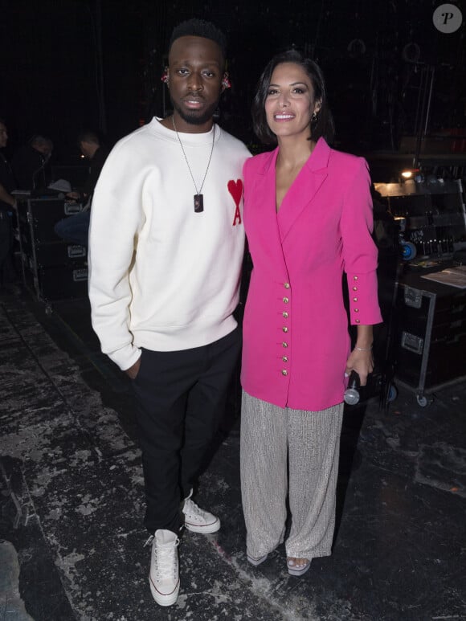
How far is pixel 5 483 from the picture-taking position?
261 cm

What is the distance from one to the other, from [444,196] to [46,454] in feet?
12.5

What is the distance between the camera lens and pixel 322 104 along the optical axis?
5.68 feet

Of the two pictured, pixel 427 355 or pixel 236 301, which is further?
pixel 427 355

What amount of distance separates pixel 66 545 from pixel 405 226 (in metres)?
3.31

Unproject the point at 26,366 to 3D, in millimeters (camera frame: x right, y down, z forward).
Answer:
(-1686, 458, 3945)

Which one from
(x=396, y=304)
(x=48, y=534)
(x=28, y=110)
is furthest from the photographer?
(x=28, y=110)

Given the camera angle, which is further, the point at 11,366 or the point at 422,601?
the point at 11,366

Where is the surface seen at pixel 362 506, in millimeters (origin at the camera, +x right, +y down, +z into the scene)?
(664, 1003, 2479)

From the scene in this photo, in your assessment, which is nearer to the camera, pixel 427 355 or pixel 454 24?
pixel 427 355

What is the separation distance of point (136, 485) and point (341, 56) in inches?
235

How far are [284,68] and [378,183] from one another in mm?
2624

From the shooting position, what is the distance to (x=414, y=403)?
11.5 feet

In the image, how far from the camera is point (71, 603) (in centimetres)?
192

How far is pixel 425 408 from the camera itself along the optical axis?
3445 mm

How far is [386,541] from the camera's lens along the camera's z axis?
225 cm

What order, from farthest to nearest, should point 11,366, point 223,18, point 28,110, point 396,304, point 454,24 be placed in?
point 28,110, point 223,18, point 454,24, point 11,366, point 396,304

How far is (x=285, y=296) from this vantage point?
5.71 ft

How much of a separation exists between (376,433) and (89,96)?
773 cm

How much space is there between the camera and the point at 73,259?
5.52 metres

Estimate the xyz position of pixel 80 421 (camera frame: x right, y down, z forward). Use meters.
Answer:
(-1.00, 0.73, 3.19)

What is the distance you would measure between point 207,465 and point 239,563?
708 millimetres

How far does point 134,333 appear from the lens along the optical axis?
1.84 metres
